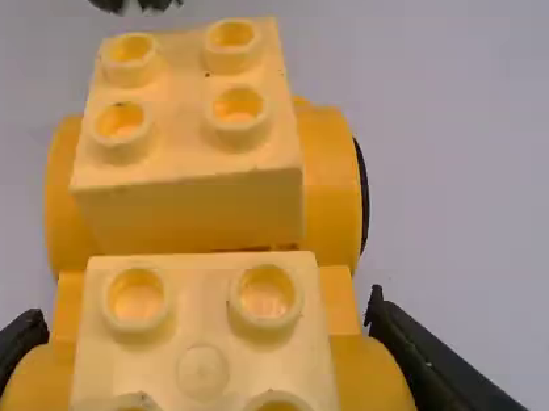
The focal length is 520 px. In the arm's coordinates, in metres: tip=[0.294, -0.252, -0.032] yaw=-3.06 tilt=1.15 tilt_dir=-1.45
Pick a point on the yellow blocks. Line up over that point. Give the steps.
Yellow blocks: at (188, 209)
Where the gripper would land: (208, 334)
Gap right in the image ≈ 0.000 m
Gap up in the image ≈ 0.005 m
Image right, in the arm's axes = (cos(yaw), sin(yaw)) = (cos(-3.06), sin(-3.06)) = (-0.997, -0.082)
Image up, in the arm's axes = (-sin(yaw), cos(yaw)) = (0.082, -0.997)
Move = gap right × image right + gap up × image up = 0.000 × (-0.997, -0.082) + 0.005 × (0.082, -0.997) = (0.000, -0.005) m
Goal = tip + move = (0.294, -0.252) + (0.000, -0.005) = (0.294, -0.257) m
Length of the move = √(0.000² + (-0.005)²) = 0.005 m
Lined up before moving (within 0.02 m)? 0.005 < 0.02, so yes
